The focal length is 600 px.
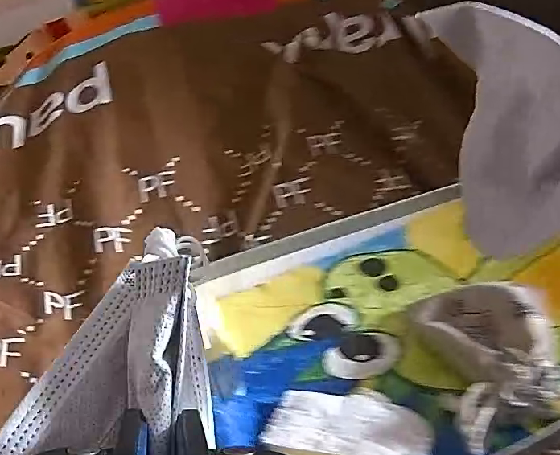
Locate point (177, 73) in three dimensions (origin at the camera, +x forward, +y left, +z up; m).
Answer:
(0.619, 0.104, 0.164)

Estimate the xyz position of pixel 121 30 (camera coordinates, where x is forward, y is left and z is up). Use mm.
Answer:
(669, 179, 236)

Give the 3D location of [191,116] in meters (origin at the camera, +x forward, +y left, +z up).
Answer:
(0.585, 0.085, 0.110)

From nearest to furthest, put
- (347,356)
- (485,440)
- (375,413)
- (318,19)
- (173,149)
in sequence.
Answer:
(485,440) < (375,413) < (347,356) < (173,149) < (318,19)

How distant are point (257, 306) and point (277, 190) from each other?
0.407 feet

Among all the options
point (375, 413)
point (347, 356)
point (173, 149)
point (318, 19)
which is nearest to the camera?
point (375, 413)

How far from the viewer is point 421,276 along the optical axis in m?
0.467

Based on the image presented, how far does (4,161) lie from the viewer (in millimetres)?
567

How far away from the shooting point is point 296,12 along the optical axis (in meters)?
0.674

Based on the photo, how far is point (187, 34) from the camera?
65.6cm

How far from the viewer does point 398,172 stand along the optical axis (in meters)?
0.563

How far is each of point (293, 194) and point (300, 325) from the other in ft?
0.468

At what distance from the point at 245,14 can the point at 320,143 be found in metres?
0.213

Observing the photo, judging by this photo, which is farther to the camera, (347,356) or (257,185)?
(257,185)

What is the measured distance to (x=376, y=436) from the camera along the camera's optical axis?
32.5 centimetres

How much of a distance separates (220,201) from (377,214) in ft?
0.451

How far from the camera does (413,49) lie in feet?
2.079

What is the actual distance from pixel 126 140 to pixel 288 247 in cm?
19.8

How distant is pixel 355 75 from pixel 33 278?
378 mm

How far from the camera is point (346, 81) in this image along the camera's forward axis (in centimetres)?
60.9

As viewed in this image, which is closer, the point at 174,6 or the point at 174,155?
the point at 174,155

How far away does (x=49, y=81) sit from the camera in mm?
639

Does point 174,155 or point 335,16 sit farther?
point 335,16
